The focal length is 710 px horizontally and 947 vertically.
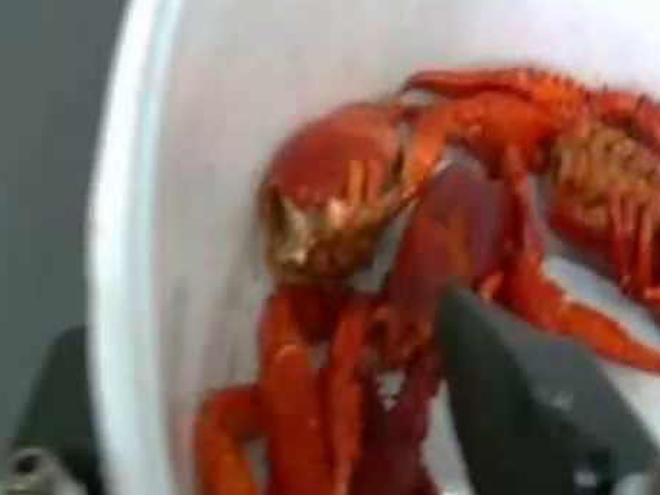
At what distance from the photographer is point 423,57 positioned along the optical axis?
0.198 metres

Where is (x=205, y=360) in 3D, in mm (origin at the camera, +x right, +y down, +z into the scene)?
(-29, 19, 158)

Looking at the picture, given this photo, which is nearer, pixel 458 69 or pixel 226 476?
pixel 226 476

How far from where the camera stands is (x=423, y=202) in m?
0.172

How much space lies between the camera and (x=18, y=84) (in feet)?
0.678

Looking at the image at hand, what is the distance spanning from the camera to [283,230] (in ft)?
0.553

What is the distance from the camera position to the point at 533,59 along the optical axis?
208 mm

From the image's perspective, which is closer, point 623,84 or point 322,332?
point 322,332

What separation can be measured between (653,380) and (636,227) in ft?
0.115

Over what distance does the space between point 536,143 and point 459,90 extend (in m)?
0.023

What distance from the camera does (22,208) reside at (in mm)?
192

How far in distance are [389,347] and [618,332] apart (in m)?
0.070

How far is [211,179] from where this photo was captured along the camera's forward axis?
15.4 centimetres

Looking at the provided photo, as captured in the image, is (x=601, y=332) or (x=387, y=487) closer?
(x=387, y=487)

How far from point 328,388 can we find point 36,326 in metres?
0.083

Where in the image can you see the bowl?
(136, 176)

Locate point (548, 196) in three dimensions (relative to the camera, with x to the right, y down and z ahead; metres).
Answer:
(0.058, -0.010, 0.197)

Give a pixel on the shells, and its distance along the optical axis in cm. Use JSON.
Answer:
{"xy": [454, 218], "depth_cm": 16.9}

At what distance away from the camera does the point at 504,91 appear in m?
0.204
